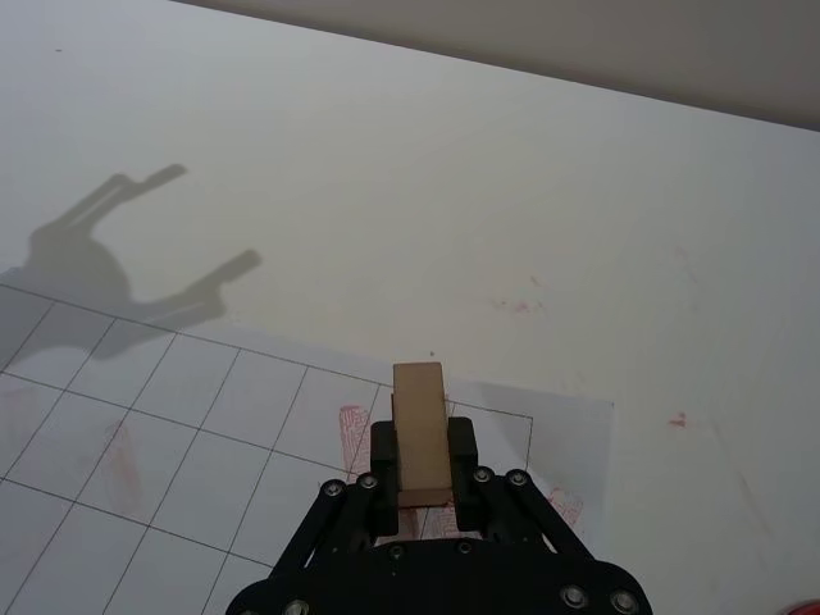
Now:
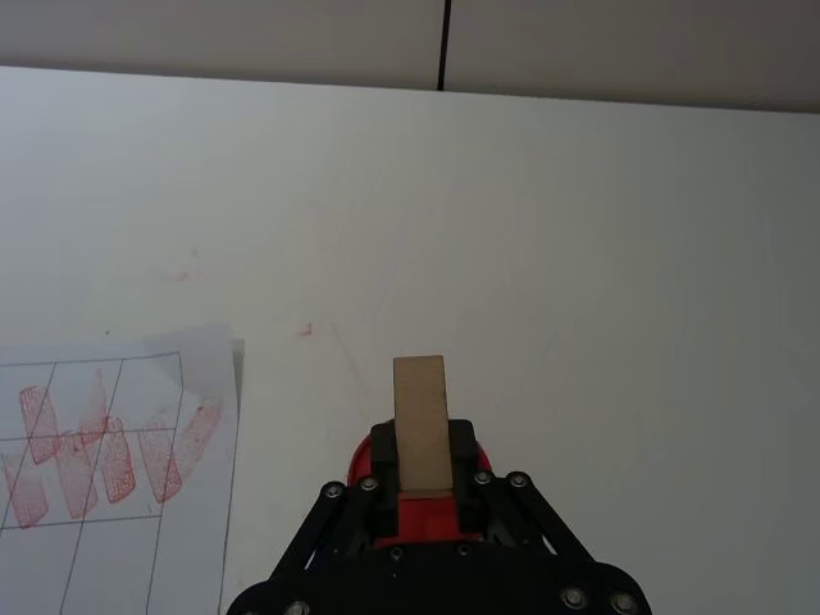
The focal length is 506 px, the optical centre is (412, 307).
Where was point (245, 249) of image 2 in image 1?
[607, 298]
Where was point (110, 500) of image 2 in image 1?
hidden
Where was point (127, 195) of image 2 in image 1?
[470, 196]
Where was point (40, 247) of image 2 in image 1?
[374, 237]
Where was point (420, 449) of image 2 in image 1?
moved
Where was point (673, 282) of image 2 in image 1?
out of view
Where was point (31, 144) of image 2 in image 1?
[373, 116]
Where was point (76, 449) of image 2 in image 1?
hidden
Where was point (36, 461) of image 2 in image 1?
hidden
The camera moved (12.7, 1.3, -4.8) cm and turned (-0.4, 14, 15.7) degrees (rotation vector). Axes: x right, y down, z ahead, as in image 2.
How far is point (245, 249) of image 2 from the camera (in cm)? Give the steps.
Same point in image 1: (607, 298)
Lens distortion: small
Without the rotation = (607, 298) rotated by (0.4, -14, -15.7) degrees = (467, 262)
Disparity in x = 467 − 245 = 222 px
Pixels from centre = 467 − 412 = 55 px
Depth = (focal length × move right − pixels from centre × move ahead) ÷ disparity = (506 × 12.7 − 55 × (-4.8)) ÷ 222 = (6426.2 − (-264)) ÷ 222 = 6690.2 ÷ 222 = 30.1 cm
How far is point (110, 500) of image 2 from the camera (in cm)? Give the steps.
Same point in image 1: hidden, so can't triangulate
Estimated depth ≈ 22.2 cm
